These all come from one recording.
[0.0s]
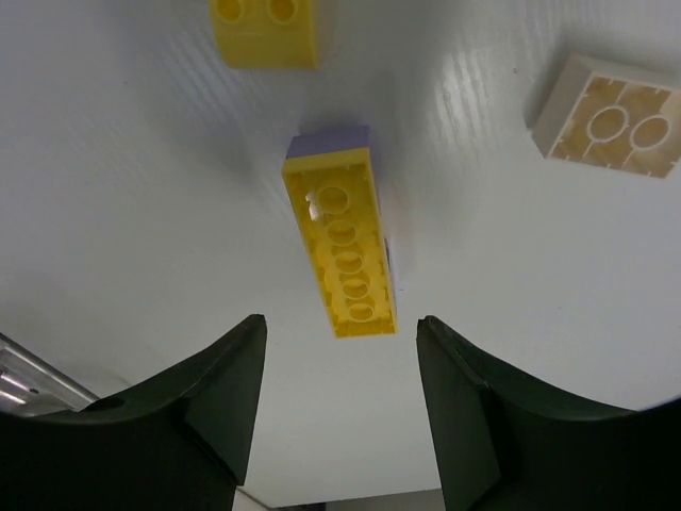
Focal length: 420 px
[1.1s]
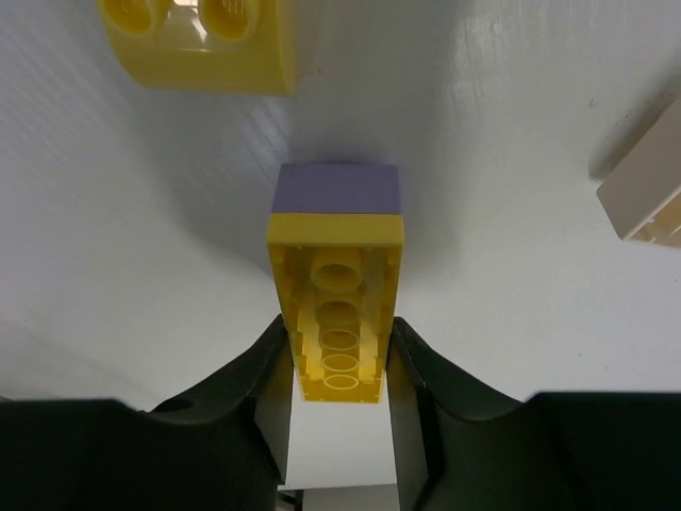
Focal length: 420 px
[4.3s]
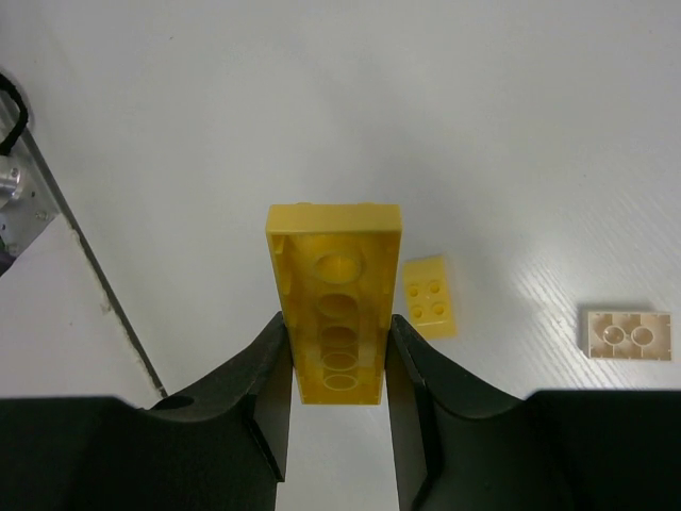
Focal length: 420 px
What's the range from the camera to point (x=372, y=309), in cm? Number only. 12.0
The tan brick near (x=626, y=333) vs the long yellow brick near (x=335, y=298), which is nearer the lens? long yellow brick
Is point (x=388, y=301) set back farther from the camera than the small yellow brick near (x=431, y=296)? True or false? False
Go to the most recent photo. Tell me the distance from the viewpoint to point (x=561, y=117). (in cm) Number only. 29.8
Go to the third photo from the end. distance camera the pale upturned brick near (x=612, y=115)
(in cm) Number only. 14.0
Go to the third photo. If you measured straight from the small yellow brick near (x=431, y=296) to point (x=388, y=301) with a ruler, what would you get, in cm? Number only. 19.9
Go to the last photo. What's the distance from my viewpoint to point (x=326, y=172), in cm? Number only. 35.7
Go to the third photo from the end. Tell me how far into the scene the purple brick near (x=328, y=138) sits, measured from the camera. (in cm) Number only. 16.3
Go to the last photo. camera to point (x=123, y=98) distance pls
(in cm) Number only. 43.3
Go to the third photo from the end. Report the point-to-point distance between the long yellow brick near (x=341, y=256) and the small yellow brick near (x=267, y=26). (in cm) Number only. 8.9
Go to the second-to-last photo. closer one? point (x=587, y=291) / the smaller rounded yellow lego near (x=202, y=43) smaller rounded yellow lego near (x=202, y=43)
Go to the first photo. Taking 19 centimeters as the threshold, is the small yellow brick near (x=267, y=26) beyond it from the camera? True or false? False
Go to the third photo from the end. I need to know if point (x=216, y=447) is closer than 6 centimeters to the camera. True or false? False
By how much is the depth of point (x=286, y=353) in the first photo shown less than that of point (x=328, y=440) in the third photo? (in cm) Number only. 8.2
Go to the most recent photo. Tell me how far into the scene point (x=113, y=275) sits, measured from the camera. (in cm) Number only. 43.6
